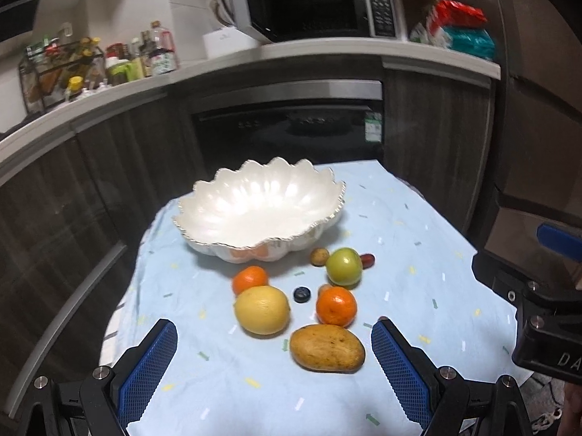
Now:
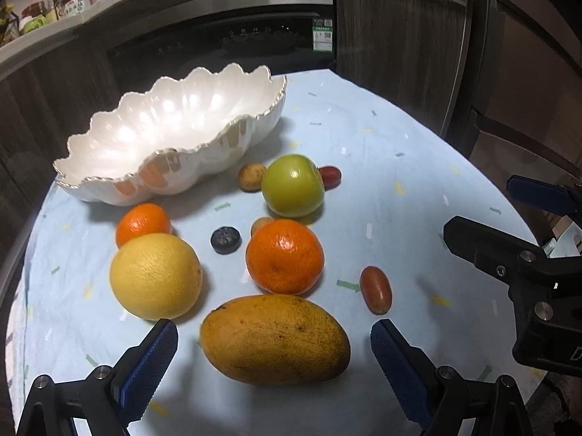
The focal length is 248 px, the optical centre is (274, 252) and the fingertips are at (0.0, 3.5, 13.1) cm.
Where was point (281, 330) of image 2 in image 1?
[332, 340]
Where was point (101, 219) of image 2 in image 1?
[208, 266]
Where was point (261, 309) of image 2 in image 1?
[323, 329]
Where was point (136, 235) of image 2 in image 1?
[251, 284]
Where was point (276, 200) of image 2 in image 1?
[334, 275]
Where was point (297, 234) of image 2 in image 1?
[345, 295]
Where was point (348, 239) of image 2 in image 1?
[373, 300]
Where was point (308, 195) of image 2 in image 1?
[352, 273]
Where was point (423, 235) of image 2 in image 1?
[422, 300]
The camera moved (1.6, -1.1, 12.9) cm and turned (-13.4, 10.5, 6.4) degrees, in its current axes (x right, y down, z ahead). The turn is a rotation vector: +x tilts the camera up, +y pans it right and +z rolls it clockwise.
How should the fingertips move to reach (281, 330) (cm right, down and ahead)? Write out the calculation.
In image 1: (332, 340)
Lens distortion: too large to triangulate
Estimated depth ≈ 11.0 cm
Right of the camera = (x - centre x) * depth / focal length = (281 - 274) * 11.0 / 248 = 0.3 cm
Down from the camera = (y - centre y) * depth / focal length = (330 - 252) * 11.0 / 248 = 3.5 cm
From the fingertips = (right, down, depth) - fingertips = (0.3, 3.5, 11.0) - (0.0, 3.5, 13.1) = (0.3, 0.0, -2.1) cm
Would the fingertips close on that exact spot? yes
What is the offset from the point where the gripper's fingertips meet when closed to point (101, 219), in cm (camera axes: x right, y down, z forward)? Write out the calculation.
In image 1: (208, 266)
Lens distortion: too large to triangulate
Estimated depth ≈ 21.3 cm
Right of the camera ≈ -18.2 cm
Down from the camera ≈ -3.5 cm
From the fingertips = (right, down, depth) - fingertips = (-18.2, -3.5, 21.3) - (0.0, 3.5, 13.1) = (-18.2, -7.0, 8.2) cm
Would the fingertips close on that exact spot? no
